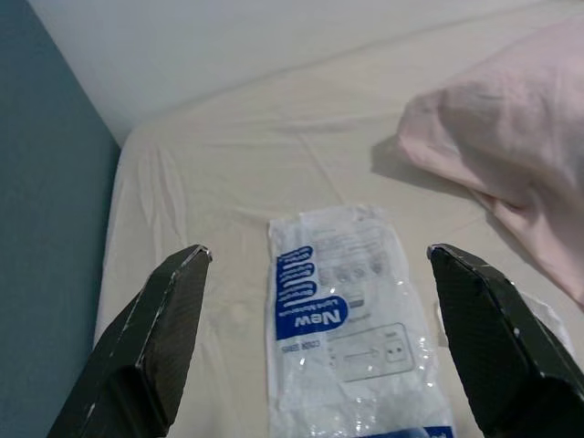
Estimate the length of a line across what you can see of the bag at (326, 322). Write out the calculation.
True span ≈ 18.4 cm
Edge pixels: (266, 322), (427, 322)
Span in the image = 427 − 266 = 161 px
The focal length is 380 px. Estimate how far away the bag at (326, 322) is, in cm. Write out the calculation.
Depth = focal length × true span ÷ span in the image = 380 × 18.4 ÷ 161 = 43.4 cm
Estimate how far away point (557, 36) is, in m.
0.451
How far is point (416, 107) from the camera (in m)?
0.509
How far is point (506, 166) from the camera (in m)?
0.441
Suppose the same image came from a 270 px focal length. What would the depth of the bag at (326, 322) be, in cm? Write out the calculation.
Depth = focal length × true span ÷ span in the image = 270 × 18.4 ÷ 161 = 30.9 cm
